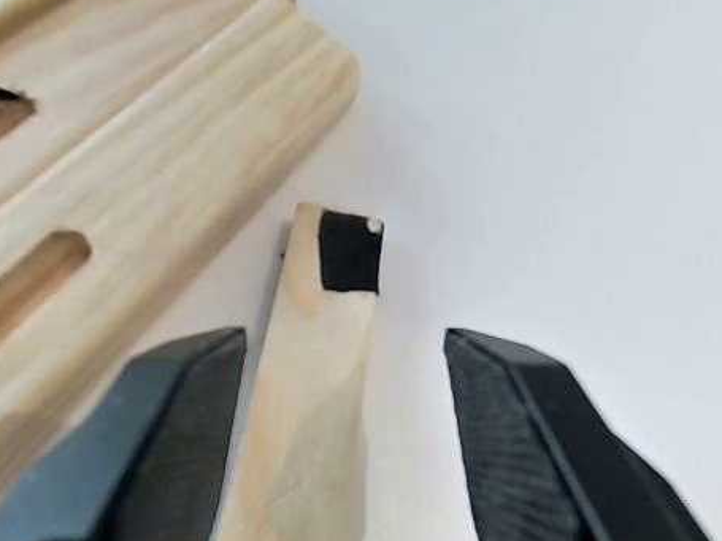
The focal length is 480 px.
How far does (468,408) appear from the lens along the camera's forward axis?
8.8 cm

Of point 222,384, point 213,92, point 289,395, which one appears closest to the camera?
point 222,384

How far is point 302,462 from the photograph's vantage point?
9.9 cm

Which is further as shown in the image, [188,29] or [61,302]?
[188,29]

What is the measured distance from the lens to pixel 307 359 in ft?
0.360

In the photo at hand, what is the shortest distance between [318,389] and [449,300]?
1.99 inches

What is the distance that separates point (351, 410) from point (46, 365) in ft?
0.205

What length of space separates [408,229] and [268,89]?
0.180ft

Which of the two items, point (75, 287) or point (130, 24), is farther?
point (130, 24)

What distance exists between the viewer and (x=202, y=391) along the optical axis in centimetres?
7.3

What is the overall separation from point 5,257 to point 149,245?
0.089 feet

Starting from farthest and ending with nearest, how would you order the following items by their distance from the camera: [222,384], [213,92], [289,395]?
1. [213,92]
2. [289,395]
3. [222,384]

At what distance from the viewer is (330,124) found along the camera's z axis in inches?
6.10

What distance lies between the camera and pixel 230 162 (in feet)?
0.399

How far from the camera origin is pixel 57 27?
0.127 metres

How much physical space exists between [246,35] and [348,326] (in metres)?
0.088

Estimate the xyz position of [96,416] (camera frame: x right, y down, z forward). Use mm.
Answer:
(-35, 19, 60)

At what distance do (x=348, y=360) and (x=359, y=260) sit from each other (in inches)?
1.07

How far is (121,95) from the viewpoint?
120mm

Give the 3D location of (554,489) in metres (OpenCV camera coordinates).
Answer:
(0.024, 0.027, 0.057)

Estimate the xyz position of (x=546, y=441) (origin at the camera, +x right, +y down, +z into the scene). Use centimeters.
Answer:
(2.4, 2.2, 6.1)

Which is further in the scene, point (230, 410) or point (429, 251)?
point (429, 251)

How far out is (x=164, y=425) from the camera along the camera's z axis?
6.0 cm
